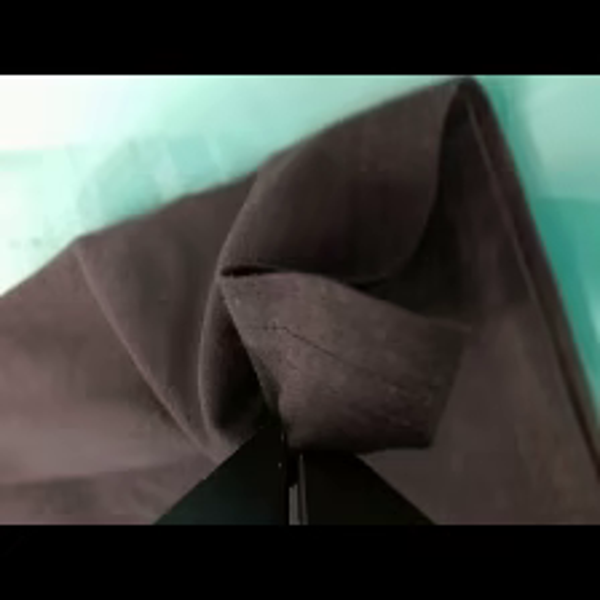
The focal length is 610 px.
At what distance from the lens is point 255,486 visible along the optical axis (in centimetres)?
12.2

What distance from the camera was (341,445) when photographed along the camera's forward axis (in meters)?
0.14

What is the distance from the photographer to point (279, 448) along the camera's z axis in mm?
140

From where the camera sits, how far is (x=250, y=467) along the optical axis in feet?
0.43

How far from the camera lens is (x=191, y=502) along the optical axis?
0.12 metres

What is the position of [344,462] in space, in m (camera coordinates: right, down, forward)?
(0.018, 0.028, 0.132)

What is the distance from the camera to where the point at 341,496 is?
11.6 centimetres

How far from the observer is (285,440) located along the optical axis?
0.14 m

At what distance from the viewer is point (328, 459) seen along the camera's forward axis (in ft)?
0.44

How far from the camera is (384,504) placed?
11.2 cm

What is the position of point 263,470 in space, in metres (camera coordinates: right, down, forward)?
(0.001, 0.029, 0.130)
